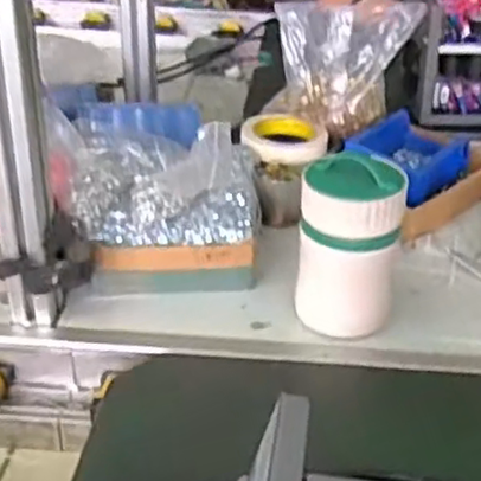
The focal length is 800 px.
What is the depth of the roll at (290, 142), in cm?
100.8
